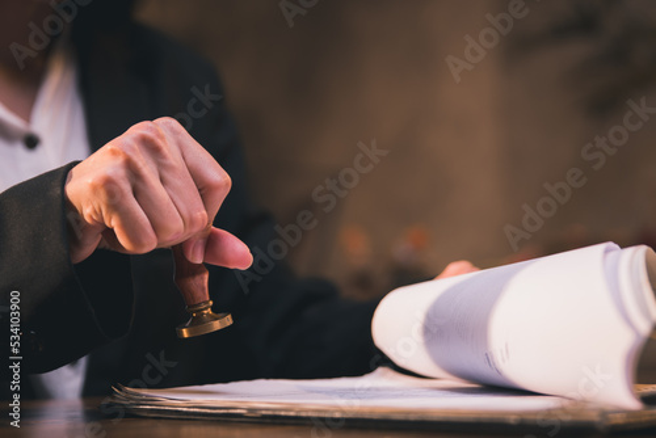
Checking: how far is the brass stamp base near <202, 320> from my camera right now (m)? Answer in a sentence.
Its depth is about 0.538m.
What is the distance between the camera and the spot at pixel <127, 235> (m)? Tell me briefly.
Maybe 0.514m.
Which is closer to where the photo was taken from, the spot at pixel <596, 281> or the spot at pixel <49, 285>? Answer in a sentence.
Pretty sure it's the spot at pixel <596, 281>.
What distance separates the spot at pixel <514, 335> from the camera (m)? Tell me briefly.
Roughly 0.479m from the viewpoint.
